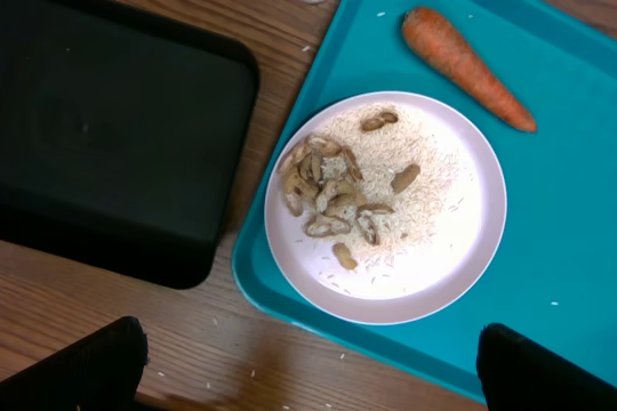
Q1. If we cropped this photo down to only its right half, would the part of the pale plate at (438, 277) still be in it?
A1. yes

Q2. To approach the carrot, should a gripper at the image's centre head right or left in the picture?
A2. right

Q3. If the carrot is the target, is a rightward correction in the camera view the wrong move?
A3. no

